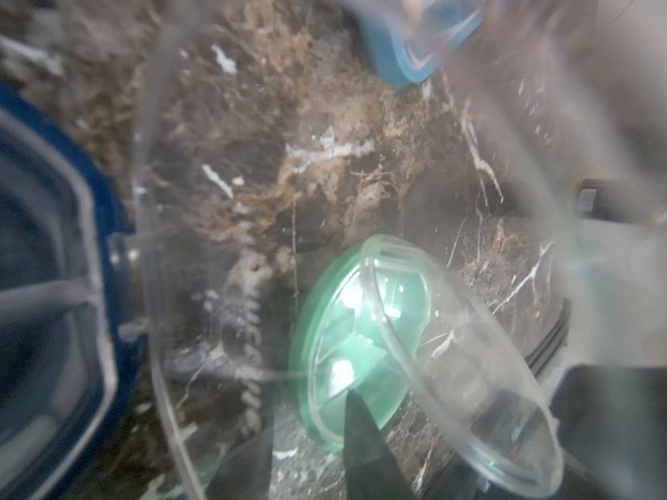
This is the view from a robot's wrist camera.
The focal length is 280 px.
Input: Could you tell me how far apart pixel column 226, row 151 and pixel column 302, row 216 really are?
Output: 3.1 cm.
Input: Could you tell me how far apart pixel column 457, row 99 and pixel column 469, row 98 really are?
Output: 1.3 cm.
Input: Could you tell me how far apart pixel column 305, row 107 and pixel column 388, row 56 really are?
Output: 2.9 cm.
Input: what is distance of pixel column 305, row 107 to the camera
Output: 8.9 cm.
Input: Pixel column 226, row 151 — depth?
Output: 7.3 cm.
Input: Need depth of pixel column 302, row 216 from the camera.
Output: 9.4 cm.
Input: How much distance separates the camera from pixel column 561, row 103?
Output: 30.1 cm.
Input: what is distance of pixel column 469, row 98 to the camera
Output: 16.4 cm.
